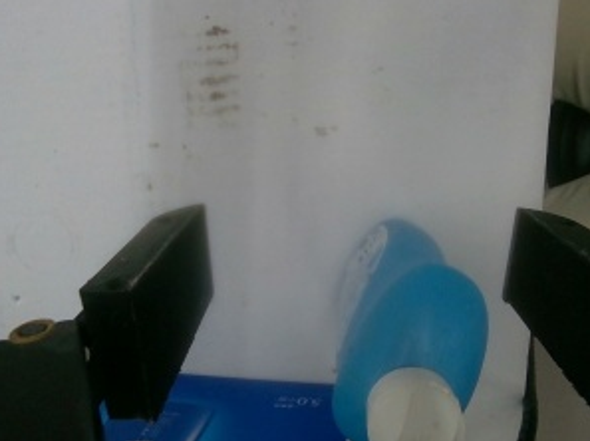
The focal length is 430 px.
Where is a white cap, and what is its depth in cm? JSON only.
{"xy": [416, 422], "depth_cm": 13.8}
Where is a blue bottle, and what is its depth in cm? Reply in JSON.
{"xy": [416, 326], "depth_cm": 16.3}
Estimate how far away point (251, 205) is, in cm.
32.6
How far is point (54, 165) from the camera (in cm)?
33.1
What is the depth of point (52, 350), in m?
0.065
